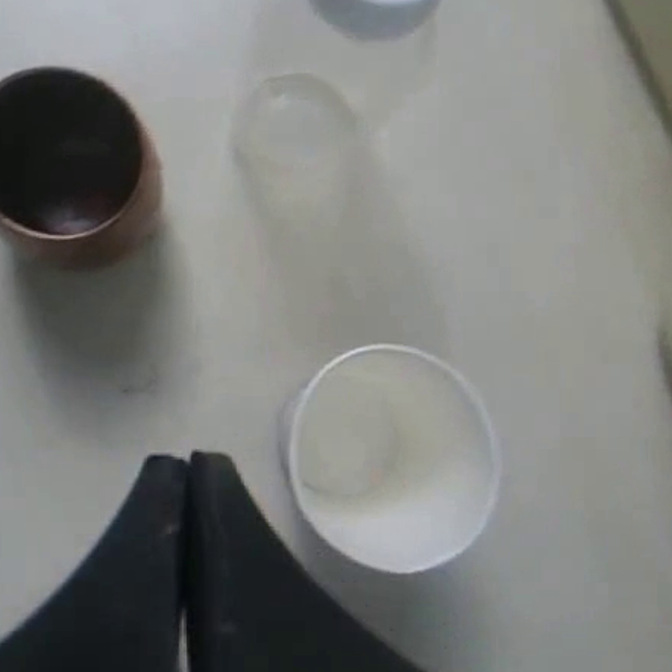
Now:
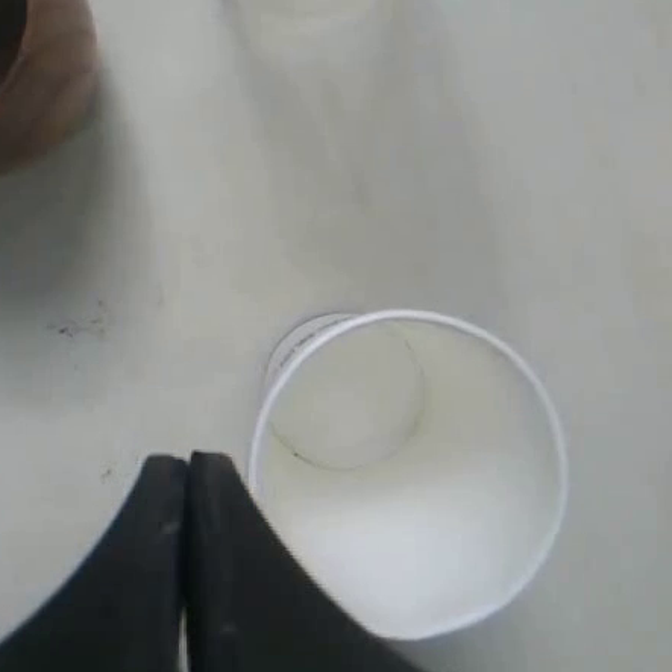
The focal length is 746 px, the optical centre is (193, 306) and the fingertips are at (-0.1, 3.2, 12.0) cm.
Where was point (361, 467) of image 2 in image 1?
[354, 495]
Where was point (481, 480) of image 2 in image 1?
[440, 482]
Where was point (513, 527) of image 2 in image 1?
[464, 505]
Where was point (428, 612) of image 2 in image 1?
[409, 562]
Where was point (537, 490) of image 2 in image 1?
[478, 477]
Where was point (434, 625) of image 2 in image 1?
[413, 567]
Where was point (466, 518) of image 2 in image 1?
[431, 509]
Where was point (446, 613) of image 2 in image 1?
[421, 561]
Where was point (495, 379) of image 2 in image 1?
[442, 398]
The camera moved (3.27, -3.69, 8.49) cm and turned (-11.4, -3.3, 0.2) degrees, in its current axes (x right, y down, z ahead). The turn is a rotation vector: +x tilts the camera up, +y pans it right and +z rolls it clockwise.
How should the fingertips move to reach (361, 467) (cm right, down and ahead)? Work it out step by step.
Same point in image 1: (354, 495)
Lens distortion: small
Without the rotation = (354, 495) rotated by (11.4, 3.3, -0.2) degrees = (395, 344)
Parallax in y = 344 − 467 = -123 px
Pixels from centre = 344 − 306 = 38 px
Depth = (focal length × move down − pixels from centre × move ahead) ÷ parallax = (746 × (-3.69) − 38 × 8.49) ÷ (-123) = (-2752.74 − 322.62) ÷ (-123) = -3075.36 ÷ (-123) = 25.0 cm
Right of the camera = (x − centre x) × depth ÷ focal length = (361 − 193) × 25.0 ÷ 746 = 5.6 cm
Down from the camera = (y − centre y) × depth ÷ focal length = (467 − 306) × 25.0 ÷ 746 = 5.4 cm
From the fingertips = (right, down, depth) − fingertips = (5.6, 5.4, 25.0) − (-0.1, 3.2, 12.0) = (5.7, 2.2, 13.0) cm
Would closing now pinch that exact spot? no
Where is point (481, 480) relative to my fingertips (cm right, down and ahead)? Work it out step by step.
Same point in image 1: (440, 482)
Lens distortion: small
Without the rotation = (440, 482) rotated by (11.4, 3.3, -0.2) degrees = (482, 331)
Parallax in y = 331 − 480 = -149 px
Pixels from centre = 331 − 306 = 25 px
Depth = (focal length × move down − pixels from centre × move ahead) ÷ parallax = (746 × (-3.69) − 25 × 8.49) ÷ (-149) = (-2752.74 − 212.25) ÷ (-149) = -2964.99 ÷ (-149) = 19.9 cm
Right of the camera = (x − centre x) × depth ÷ focal length = (481 − 193) × 19.9 ÷ 746 = 7.7 cm
Down from the camera = (y − centre y) × depth ÷ focal length = (480 − 306) × 19.9 ÷ 746 = 4.6 cm
From the fingertips = (right, down, depth) − fingertips = (7.7, 4.6, 19.9) − (-0.1, 3.2, 12.0) = (7.8, 1.4, 7.9) cm
Would closing now pinch that exact spot? no
